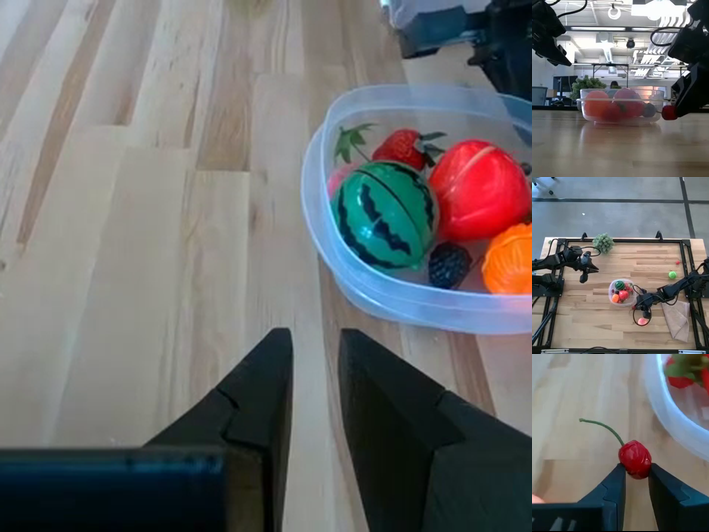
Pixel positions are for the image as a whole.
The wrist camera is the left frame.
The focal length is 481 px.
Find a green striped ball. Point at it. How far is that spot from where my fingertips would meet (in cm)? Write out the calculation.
Where the fingertips would meet: pixel (324, 353), depth ≈ 11.0 cm
Green striped ball: pixel (384, 212), depth ≈ 23.6 cm
Forward = object depth - fingertip depth = 23.6 - 11.0 = 12.6 cm
Right of the fingertips ≈ 4.2 cm
Down from the fingertips ≈ -4.8 cm
Straight-line distance = sqrt(forward^2 + right^2 + down^2) = sqrt(12.6^2 + 4.2^2 + (-4.8)^2) = 14.1 cm
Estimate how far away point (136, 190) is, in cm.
31.9
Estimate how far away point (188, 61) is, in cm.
40.6
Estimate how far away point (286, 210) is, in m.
0.316
